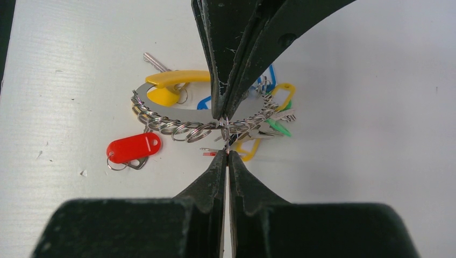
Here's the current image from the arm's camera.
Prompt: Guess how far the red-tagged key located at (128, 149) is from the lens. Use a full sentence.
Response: The camera depth at the red-tagged key located at (128, 149) is 0.214m.

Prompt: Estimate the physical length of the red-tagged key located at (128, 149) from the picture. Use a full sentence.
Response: Measured end to end, the red-tagged key located at (128, 149) is approximately 0.049m.

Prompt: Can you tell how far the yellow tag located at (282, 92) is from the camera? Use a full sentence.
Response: The estimated depth of the yellow tag located at (282, 92) from the camera is 0.269m.

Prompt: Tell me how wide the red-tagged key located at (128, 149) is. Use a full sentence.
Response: The span of the red-tagged key located at (128, 149) from edge to edge is 0.022m.

